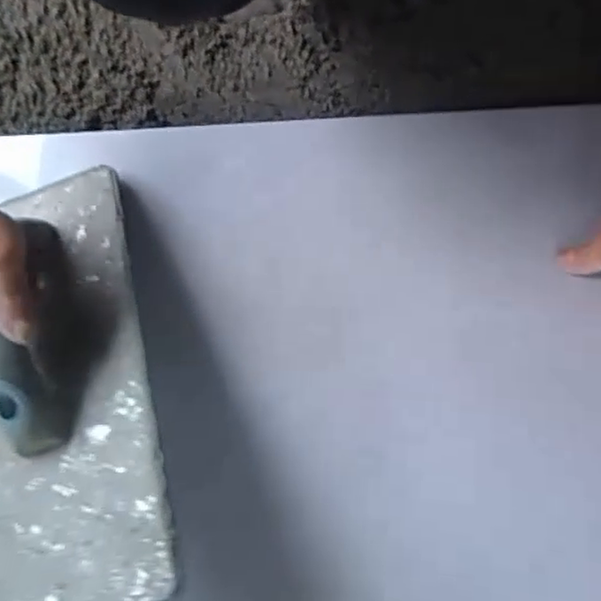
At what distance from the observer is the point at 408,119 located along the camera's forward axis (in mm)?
537

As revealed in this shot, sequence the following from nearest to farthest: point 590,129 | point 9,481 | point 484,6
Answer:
point 9,481 < point 590,129 < point 484,6

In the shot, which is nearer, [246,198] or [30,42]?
[246,198]

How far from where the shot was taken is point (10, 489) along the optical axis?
0.417 m

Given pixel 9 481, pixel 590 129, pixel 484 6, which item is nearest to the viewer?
pixel 9 481

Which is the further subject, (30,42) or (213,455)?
(30,42)

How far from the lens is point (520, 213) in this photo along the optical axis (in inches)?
20.77

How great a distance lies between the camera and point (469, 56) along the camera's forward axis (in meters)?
0.550

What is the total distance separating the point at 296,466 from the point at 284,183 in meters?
0.240

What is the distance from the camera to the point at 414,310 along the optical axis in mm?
534

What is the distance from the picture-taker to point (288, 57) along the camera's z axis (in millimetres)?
560

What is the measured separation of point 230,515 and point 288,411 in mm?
92

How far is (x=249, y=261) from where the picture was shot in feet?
1.747

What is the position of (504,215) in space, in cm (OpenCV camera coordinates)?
(18.1, -7.6, 52.9)

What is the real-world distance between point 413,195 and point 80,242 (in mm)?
280

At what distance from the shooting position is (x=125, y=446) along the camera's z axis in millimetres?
410

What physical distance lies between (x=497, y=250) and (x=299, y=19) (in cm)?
28.0

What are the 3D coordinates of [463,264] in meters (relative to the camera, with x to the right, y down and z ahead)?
(0.144, -0.033, 0.532)

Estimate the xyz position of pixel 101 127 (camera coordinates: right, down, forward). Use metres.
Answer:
(-0.180, -0.161, 0.569)

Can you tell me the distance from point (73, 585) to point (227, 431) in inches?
6.60

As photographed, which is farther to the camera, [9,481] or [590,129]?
[590,129]

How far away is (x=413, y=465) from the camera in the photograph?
52.1 centimetres

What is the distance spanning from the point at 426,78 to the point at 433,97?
0.021 m
